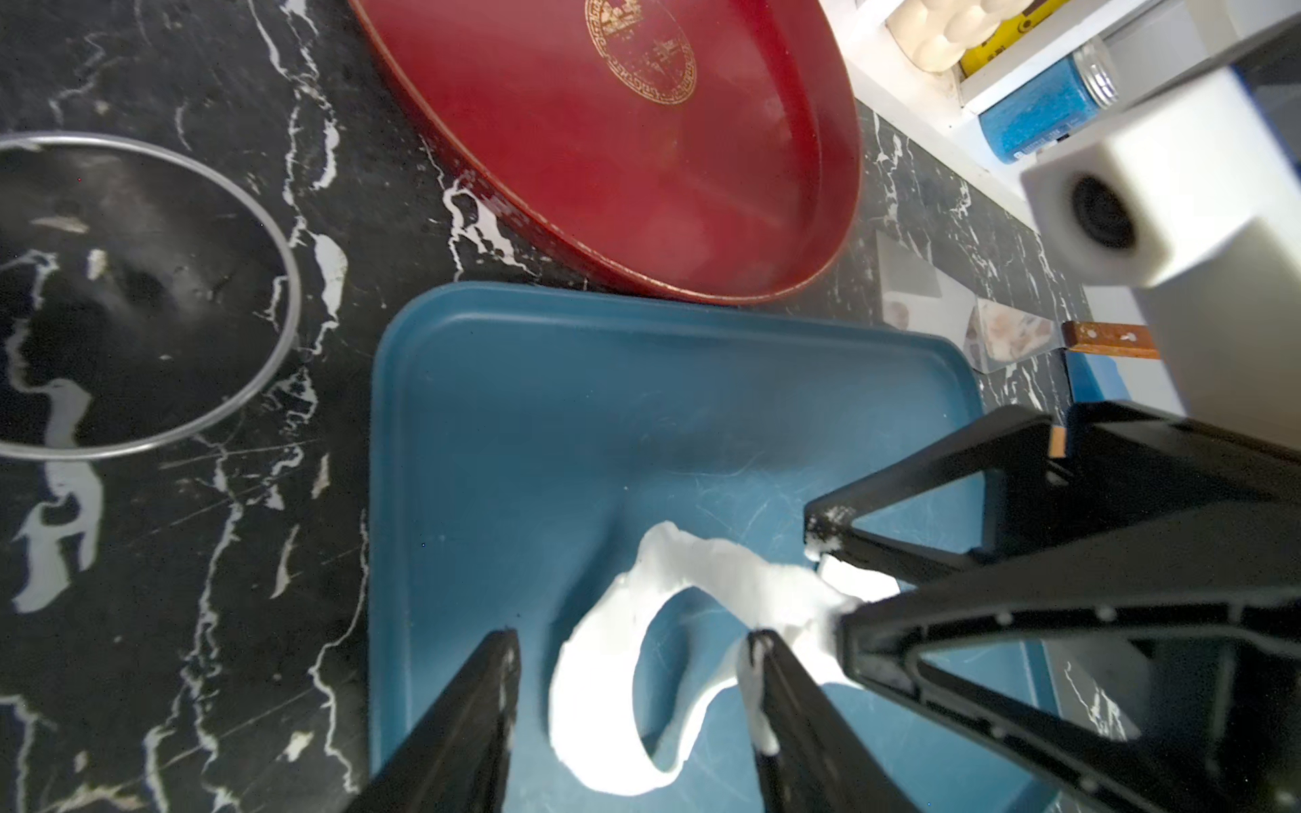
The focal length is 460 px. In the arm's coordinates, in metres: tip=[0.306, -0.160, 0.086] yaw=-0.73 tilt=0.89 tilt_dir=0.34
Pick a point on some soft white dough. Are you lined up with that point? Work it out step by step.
Soft white dough: at (603, 658)
Spot straight below the gripper: (528, 607)
Gap right in the picture ≈ 0.027 m
Gap up in the picture ≈ -0.016 m
Picture right, in the arm's axes = (cos(yaw), sin(yaw)) = (cos(-0.73), sin(-0.73)) = (0.745, -0.667)
Picture up, in the arm's axes = (-sin(yaw), cos(yaw)) = (0.667, 0.745)
Move = gap right × picture right + gap up × picture up = 0.027 × (0.745, -0.667) + (-0.016) × (0.667, 0.745) = (0.009, -0.030) m
Goal = tip + move = (0.306, -0.160) + (0.009, -0.030) = (0.315, -0.190) m
Length of the move = √(0.009² + (-0.030)²) = 0.031 m
Lined up (within 0.02 m)? 0.031 ≥ 0.02, so no
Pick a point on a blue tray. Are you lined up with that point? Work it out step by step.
Blue tray: at (571, 419)
Spot straight below the gripper: (528, 607)
Gap right in the picture ≈ 0.013 m
Gap up in the picture ≈ 0.064 m
Picture right, in the arm's axes = (cos(yaw), sin(yaw)) = (cos(-0.73), sin(-0.73)) = (0.745, -0.667)
Picture up, in the arm's axes = (-sin(yaw), cos(yaw)) = (0.667, 0.745)
Move = gap right × picture right + gap up × picture up = 0.013 × (0.745, -0.667) + 0.064 × (0.667, 0.745) = (0.052, 0.039) m
Goal = tip + move = (0.306, -0.160) + (0.052, 0.039) = (0.358, -0.121) m
Length of the move = √(0.052² + 0.039²) = 0.065 m
Lined up (within 0.02 m)? 0.065 ≥ 0.02, so no
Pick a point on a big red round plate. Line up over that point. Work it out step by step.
Big red round plate: at (652, 128)
Spot straight below the gripper: (528, 607)
Gap right in the picture ≈ 0.054 m
Gap up in the picture ≈ 0.216 m
Picture right, in the arm's axes = (cos(yaw), sin(yaw)) = (cos(-0.73), sin(-0.73)) = (0.745, -0.667)
Picture up, in the arm's axes = (-sin(yaw), cos(yaw)) = (0.667, 0.745)
Move = gap right × picture right + gap up × picture up = 0.054 × (0.745, -0.667) + 0.216 × (0.667, 0.745) = (0.184, 0.125) m
Goal = tip + move = (0.306, -0.160) + (0.184, 0.125) = (0.490, -0.035) m
Length of the move = √(0.184² + 0.125²) = 0.222 m
Already lined up (within 0.02 m)? 0.222 ≥ 0.02, so no
